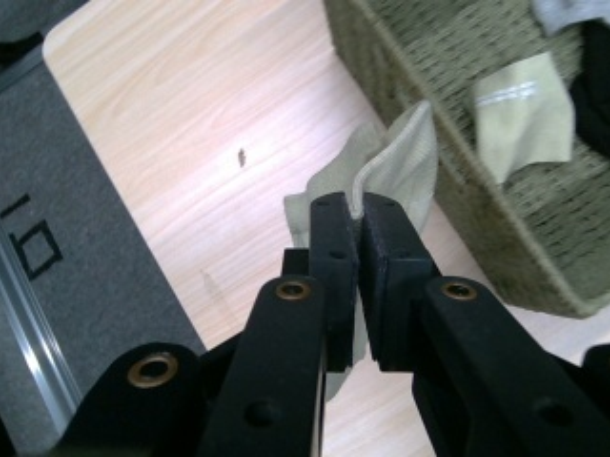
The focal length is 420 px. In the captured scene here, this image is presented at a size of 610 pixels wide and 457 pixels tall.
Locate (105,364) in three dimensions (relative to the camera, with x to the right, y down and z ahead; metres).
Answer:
(-0.494, 0.339, 1.047)

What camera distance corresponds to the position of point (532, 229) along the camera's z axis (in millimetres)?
308

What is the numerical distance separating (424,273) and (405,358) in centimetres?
2.0

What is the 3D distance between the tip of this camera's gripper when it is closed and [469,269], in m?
0.24

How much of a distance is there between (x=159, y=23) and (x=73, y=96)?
106 mm

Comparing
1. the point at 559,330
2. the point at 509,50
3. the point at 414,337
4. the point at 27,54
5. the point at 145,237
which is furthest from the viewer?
the point at 27,54

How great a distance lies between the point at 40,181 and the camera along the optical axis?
1133mm

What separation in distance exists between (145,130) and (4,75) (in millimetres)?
1115

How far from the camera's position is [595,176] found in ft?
1.00

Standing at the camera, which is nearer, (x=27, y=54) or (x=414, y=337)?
(x=414, y=337)

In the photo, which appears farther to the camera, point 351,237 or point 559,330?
point 559,330

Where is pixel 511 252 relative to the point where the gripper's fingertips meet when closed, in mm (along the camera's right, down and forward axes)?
(104, 12, 122)

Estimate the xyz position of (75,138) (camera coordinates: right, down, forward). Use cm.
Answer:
(-61.1, -24.2, 112.7)

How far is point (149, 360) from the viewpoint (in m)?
0.06

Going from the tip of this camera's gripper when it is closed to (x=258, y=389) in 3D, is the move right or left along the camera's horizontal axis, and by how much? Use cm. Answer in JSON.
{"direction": "left", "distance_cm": 2.1}

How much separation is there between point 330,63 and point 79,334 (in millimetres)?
1012

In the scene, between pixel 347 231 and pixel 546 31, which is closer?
pixel 347 231

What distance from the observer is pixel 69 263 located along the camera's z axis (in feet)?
3.58

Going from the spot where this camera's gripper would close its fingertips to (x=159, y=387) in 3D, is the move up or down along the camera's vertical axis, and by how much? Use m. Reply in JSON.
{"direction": "down", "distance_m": 0.020}

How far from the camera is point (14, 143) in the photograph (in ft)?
3.81

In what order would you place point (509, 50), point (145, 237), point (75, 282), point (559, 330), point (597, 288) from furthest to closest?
point (75, 282) → point (145, 237) → point (509, 50) → point (559, 330) → point (597, 288)

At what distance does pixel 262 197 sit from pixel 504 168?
191mm

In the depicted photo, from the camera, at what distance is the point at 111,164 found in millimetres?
385

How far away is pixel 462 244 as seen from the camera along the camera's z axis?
1.054 ft

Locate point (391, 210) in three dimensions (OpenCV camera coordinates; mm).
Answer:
(24, -5, 111)

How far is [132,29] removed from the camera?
395 mm

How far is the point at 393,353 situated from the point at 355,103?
0.29 metres
